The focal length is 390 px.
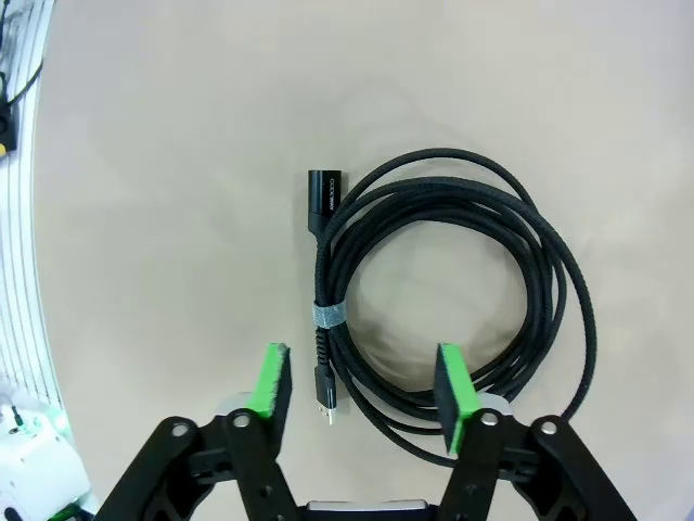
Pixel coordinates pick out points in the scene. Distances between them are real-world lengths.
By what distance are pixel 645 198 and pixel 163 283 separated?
283 millimetres

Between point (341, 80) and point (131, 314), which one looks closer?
point (341, 80)

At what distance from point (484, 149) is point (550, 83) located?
0.172ft

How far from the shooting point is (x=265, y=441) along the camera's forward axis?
0.092m

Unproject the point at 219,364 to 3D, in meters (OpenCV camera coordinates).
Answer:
(-0.078, 0.057, 0.225)

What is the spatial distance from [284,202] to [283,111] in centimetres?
4.7

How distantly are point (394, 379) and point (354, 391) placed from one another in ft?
0.079

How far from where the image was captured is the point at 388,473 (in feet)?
0.746

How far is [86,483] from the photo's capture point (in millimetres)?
456

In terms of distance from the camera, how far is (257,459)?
8.5 centimetres

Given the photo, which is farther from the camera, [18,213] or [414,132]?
[18,213]

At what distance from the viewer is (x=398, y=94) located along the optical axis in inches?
7.09

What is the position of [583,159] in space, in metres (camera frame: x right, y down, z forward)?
(0.121, -0.057, 0.174)

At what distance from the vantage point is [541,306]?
7.15 inches

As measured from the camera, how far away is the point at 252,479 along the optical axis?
7.9cm

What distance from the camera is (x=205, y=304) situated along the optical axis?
218mm

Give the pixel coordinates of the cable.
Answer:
(326, 315)

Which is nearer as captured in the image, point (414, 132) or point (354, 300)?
point (414, 132)
